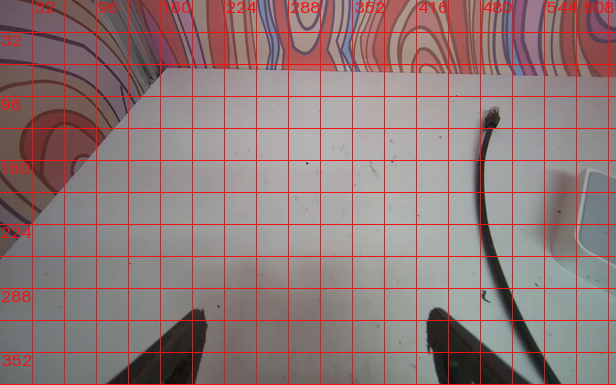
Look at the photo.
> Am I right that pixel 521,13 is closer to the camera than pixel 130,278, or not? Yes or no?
No
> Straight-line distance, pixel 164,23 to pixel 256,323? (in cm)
44.1 cm
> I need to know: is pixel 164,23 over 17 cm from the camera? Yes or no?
Yes
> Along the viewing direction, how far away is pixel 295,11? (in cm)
35.2 cm
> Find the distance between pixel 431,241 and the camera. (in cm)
18.8 cm
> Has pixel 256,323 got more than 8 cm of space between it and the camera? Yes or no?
Yes
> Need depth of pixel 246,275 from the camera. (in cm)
17.6 cm
